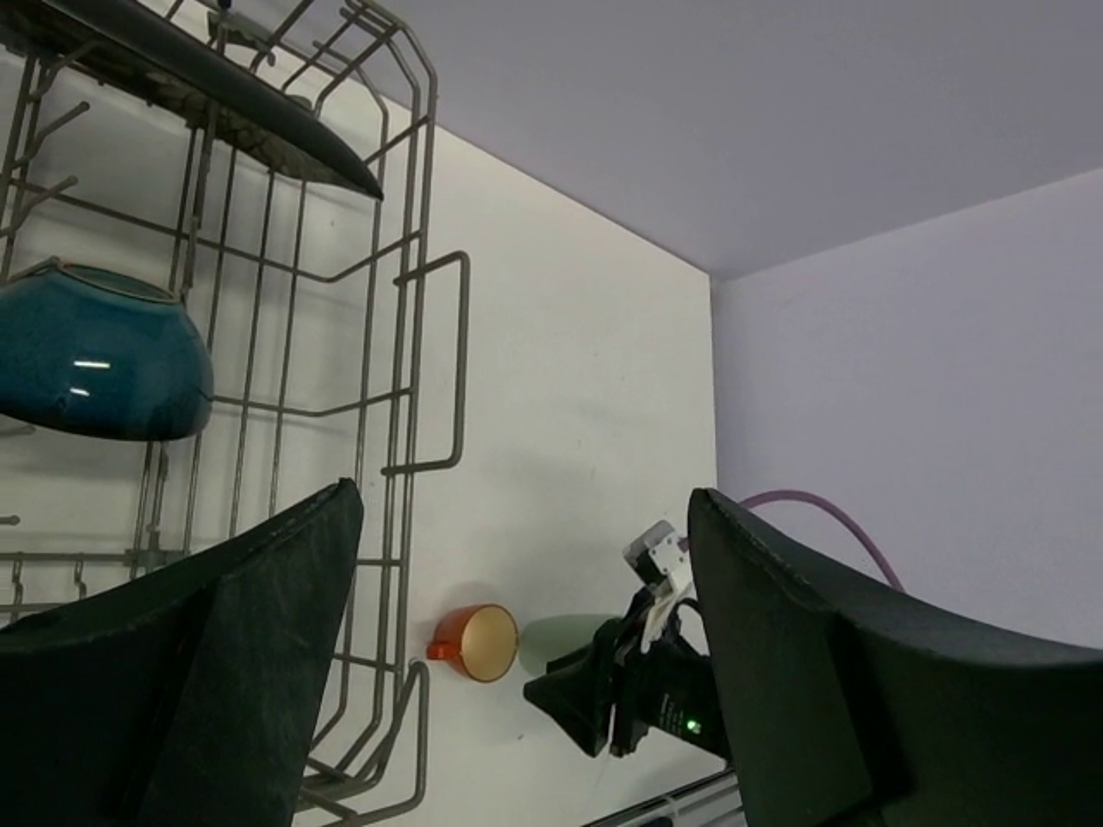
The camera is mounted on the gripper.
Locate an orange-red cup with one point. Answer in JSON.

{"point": [474, 641]}

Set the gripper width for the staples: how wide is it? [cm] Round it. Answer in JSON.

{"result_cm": null}

